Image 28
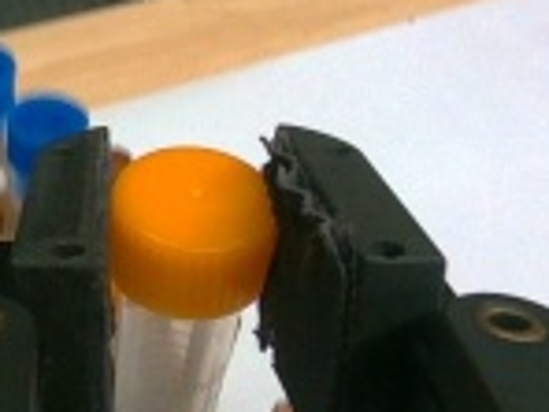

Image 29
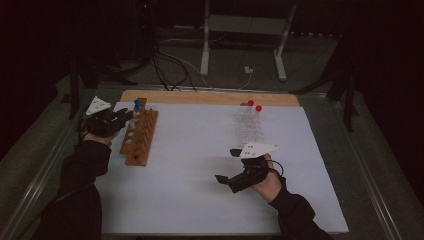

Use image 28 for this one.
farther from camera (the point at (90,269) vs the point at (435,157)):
The point at (435,157).
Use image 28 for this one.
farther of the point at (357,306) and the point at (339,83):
The point at (339,83).
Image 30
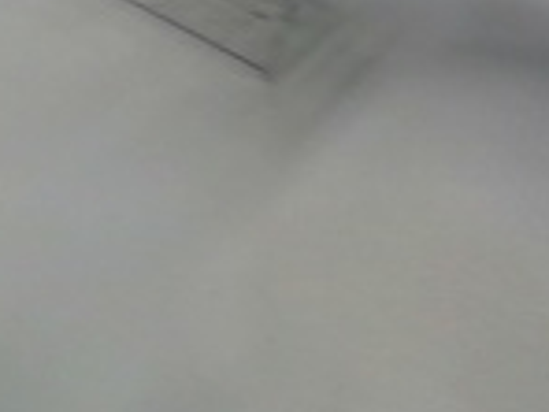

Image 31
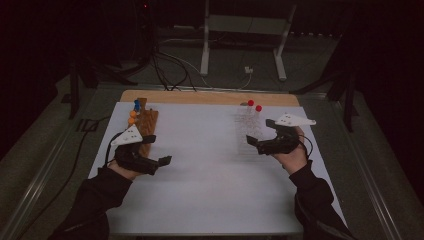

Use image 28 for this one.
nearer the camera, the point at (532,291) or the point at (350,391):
The point at (350,391).
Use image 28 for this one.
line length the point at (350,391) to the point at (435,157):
29.2 cm.
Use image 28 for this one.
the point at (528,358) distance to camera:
7.2 cm.
